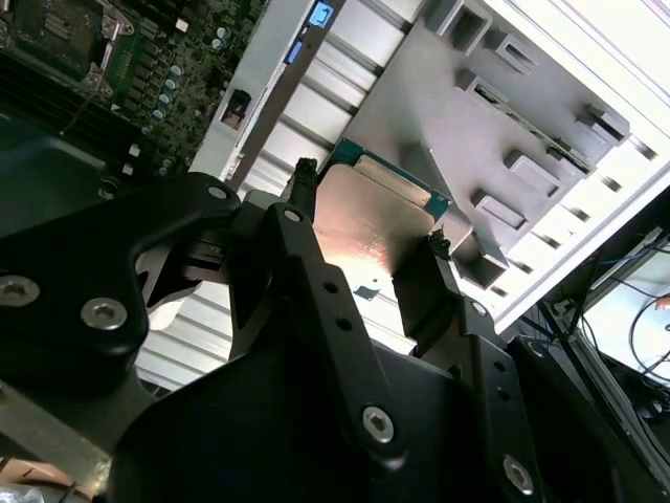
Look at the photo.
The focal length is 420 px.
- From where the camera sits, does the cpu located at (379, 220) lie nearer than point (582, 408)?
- Nope
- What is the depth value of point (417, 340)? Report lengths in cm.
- 13cm
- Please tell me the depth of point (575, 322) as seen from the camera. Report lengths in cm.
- 119cm
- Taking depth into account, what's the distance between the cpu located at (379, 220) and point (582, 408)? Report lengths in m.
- 0.08m
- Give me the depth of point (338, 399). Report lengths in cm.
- 6cm
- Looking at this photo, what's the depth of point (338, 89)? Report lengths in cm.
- 36cm
